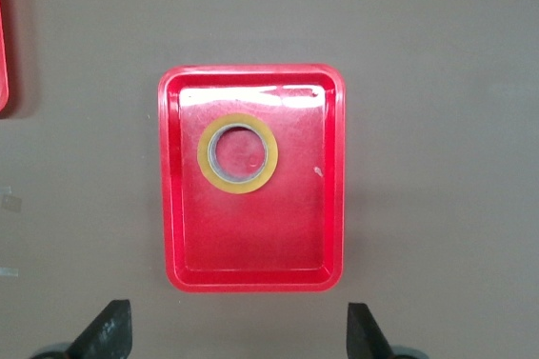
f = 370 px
the tray width, estimated ... 27 centimetres.
the tray depth from viewpoint ... 57 centimetres.
point-to-point distance the tape seen at (236, 151)–the tray seen at (254, 237) ... 14 centimetres.
depth at the tape ... 56 centimetres.
